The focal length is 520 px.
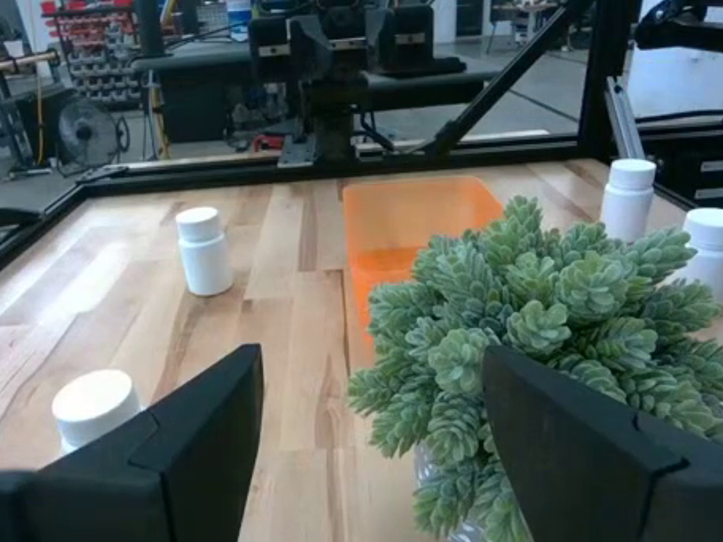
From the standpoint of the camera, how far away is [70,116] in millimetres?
2941

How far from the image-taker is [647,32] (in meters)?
0.690

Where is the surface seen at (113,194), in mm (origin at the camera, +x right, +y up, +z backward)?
(-343, 106, -686)

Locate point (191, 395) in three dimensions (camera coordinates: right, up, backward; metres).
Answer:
(-0.027, -0.019, -0.078)

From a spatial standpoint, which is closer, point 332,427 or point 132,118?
point 332,427

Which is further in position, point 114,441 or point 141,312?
point 141,312

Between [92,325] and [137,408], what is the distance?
217 millimetres

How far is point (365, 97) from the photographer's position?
0.690m

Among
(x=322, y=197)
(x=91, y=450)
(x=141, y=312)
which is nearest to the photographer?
(x=91, y=450)

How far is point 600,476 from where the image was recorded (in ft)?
0.227

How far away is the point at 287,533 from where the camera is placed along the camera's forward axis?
256 mm

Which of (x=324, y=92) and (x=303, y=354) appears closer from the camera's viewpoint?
(x=303, y=354)

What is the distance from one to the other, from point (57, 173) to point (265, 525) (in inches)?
134.94

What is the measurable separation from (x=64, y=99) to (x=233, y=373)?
3.557m

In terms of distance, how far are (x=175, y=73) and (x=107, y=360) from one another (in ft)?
2.164

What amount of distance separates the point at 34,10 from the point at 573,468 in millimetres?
4276

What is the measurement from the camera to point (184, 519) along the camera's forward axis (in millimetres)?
62

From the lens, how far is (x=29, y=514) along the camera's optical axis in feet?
0.113

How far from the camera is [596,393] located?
0.083 meters

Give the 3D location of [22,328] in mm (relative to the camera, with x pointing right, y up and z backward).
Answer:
(-293, -50, -422)

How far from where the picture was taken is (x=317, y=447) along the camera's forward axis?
0.993ft

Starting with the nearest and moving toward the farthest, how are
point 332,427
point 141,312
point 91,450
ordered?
point 91,450
point 332,427
point 141,312

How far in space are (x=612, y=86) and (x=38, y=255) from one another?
73.8 centimetres
